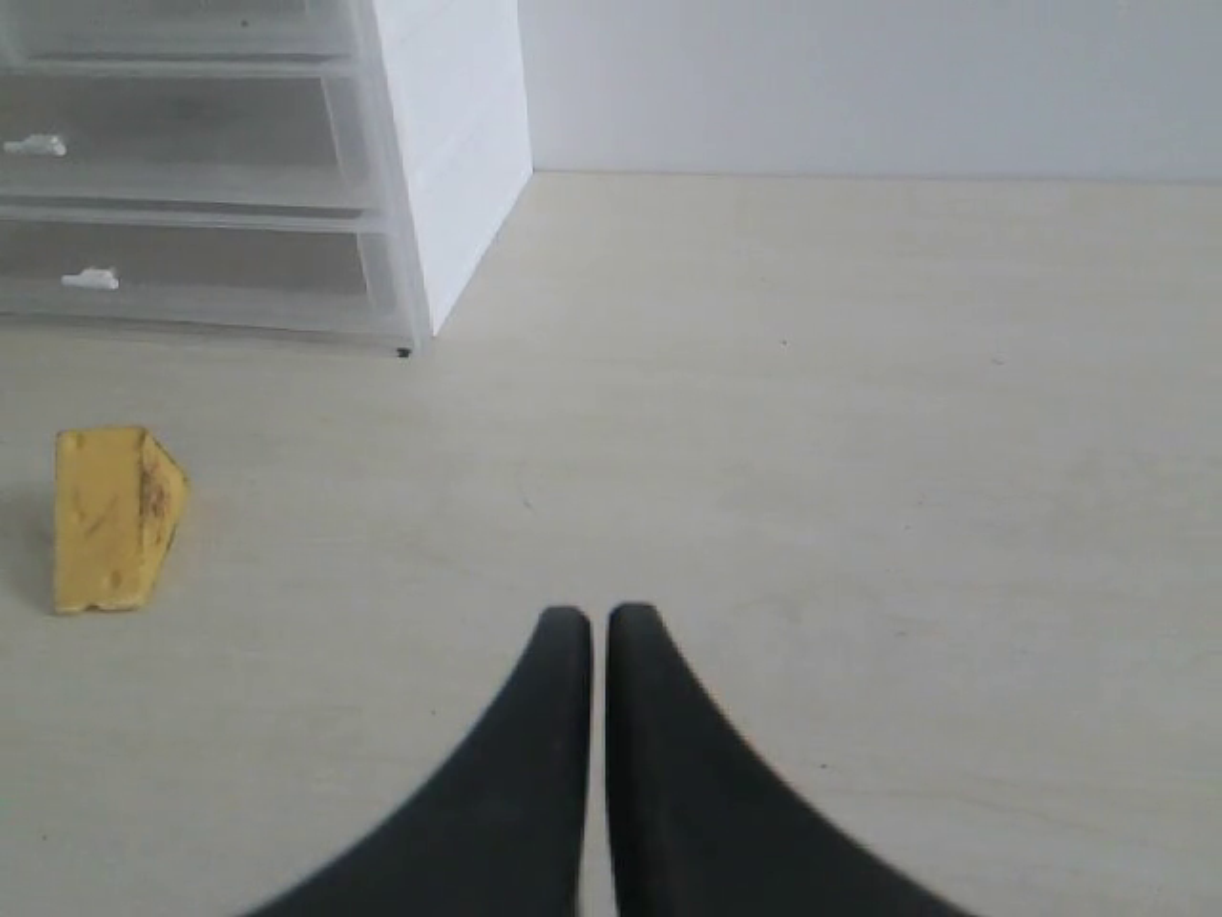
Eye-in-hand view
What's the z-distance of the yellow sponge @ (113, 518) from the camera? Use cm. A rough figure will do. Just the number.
37
